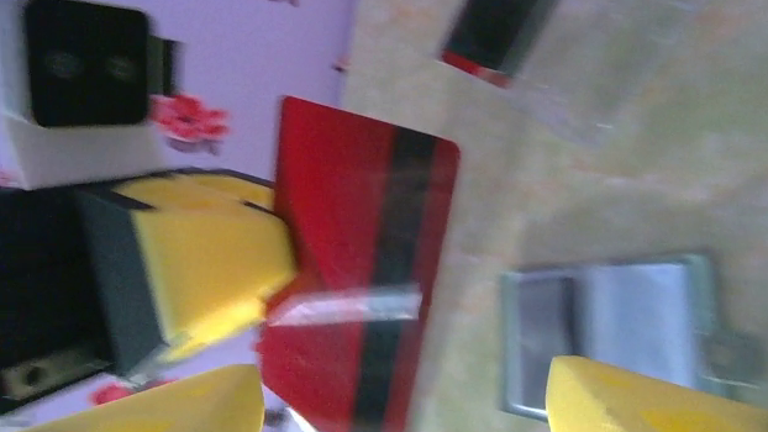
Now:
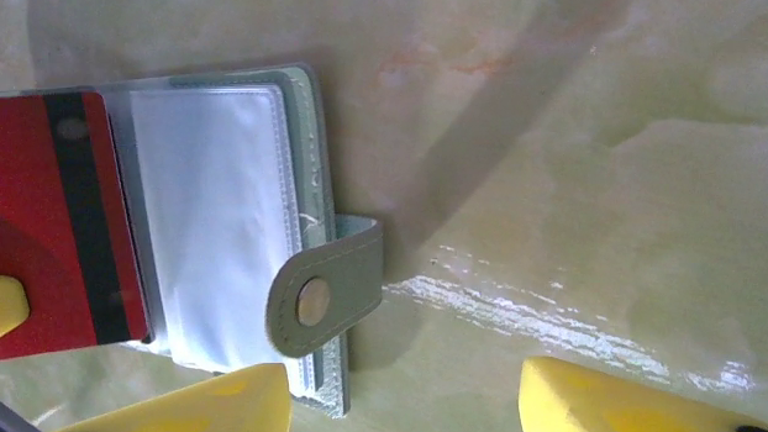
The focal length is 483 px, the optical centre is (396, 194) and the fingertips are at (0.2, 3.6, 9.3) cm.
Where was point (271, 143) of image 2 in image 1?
[679, 294]
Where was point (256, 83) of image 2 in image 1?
[670, 263]
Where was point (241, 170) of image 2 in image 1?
[659, 309]
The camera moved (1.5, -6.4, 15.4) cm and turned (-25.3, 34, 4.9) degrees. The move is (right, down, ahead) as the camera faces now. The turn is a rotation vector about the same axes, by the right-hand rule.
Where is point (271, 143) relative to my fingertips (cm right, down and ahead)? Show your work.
Match in image 1: (679, 294)
Lens distortion: small
With the camera's turn undone = (679, 294) rotated by (25.3, -34, -4.9) degrees = (361, 62)
Parallax in x = 361 - 271 = 90 px
Pixels from centre = 361 - 396 = -35 px
Depth = (focal length · move right - pixels from centre · move ahead) / parallax = (483 · 1.5 - (-35) · 15.4) / 90 = (724.5 - (-539)) / 90 = 1263.5 / 90 = 14.0 cm
Right of the camera = (x - centre x) · depth / focal length = (271 - 396) · 14.0 / 483 = -3.6 cm
Down from the camera = (y - centre y) · depth / focal length = (143 - 194) · 14.0 / 483 = -1.5 cm
Offset = (right, down, depth) - fingertips = (-3.6, -1.5, 14.0) - (0.2, 3.6, 9.3) = (-3.8, -5.1, 4.7) cm
Is that point where the fingertips would close? no
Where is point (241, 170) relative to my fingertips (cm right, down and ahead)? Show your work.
Match in image 1: (659, 309)
Lens distortion: small
With the camera's turn undone = (659, 309) rotated by (25.3, -34, -4.9) degrees = (345, 77)
Parallax in x = 345 - 241 = 104 px
Pixels from centre = 345 - 396 = -51 px
Depth = (focal length · move right - pixels from centre · move ahead) / parallax = (483 · 1.5 - (-51) · 15.4) / 104 = (724.5 - (-785.4)) / 104 = 1509.9 / 104 = 14.5 cm
Right of the camera = (x - centre x) · depth / focal length = (241 - 396) · 14.5 / 483 = -4.7 cm
Down from the camera = (y - centre y) · depth / focal length = (170 - 194) · 14.5 / 483 = -0.7 cm
Offset = (right, down, depth) - fingertips = (-4.7, -0.7, 14.5) - (0.2, 3.6, 9.3) = (-4.9, -4.3, 5.2) cm
Is that point where the fingertips would close? no
